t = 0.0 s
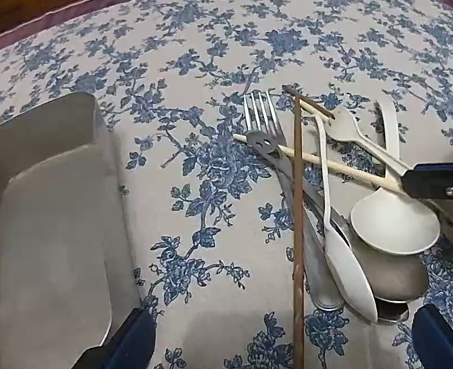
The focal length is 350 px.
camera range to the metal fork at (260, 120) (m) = 0.284
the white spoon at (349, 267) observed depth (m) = 0.163
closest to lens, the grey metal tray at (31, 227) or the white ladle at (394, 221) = white ladle
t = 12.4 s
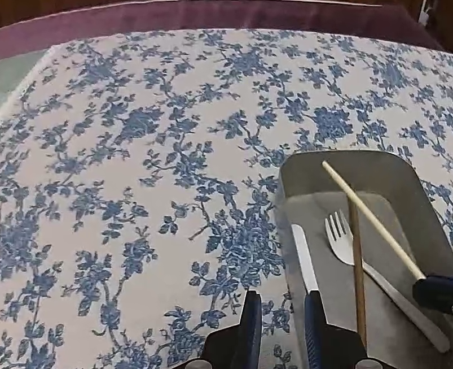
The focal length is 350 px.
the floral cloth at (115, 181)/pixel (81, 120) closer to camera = floral cloth at (115, 181)
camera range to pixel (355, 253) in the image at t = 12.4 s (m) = 0.271
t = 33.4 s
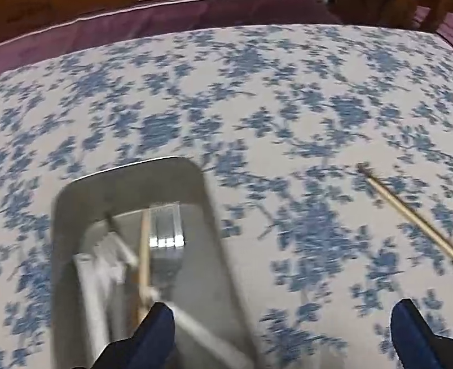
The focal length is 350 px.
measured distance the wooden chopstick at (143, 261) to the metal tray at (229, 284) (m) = 0.068
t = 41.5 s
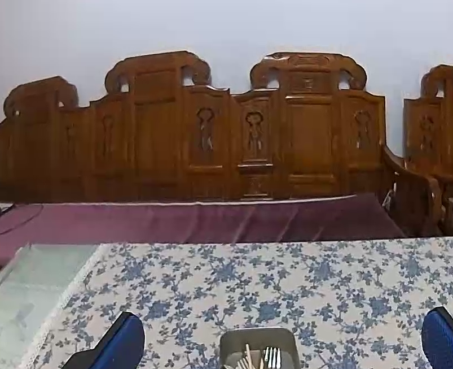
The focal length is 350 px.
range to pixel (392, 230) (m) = 1.145
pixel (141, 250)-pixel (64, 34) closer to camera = pixel (141, 250)
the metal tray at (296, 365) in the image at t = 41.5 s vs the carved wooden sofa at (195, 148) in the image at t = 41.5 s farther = carved wooden sofa
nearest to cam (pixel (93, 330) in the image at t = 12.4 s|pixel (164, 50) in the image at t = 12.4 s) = pixel (93, 330) in the image at t = 12.4 s
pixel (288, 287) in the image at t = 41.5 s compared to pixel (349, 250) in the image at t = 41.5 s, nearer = pixel (288, 287) in the image at t = 41.5 s
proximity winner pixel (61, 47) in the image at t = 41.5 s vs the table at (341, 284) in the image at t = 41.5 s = table at (341, 284) in the image at t = 41.5 s
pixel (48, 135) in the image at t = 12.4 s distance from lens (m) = 0.402
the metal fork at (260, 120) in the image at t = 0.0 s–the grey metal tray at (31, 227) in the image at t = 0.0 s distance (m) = 0.204
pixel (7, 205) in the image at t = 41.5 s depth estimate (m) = 1.648
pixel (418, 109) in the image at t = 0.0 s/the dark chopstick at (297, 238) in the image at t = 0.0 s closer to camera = dark chopstick at (297, 238) in the image at t = 0.0 s
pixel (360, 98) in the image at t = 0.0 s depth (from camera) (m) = 0.295
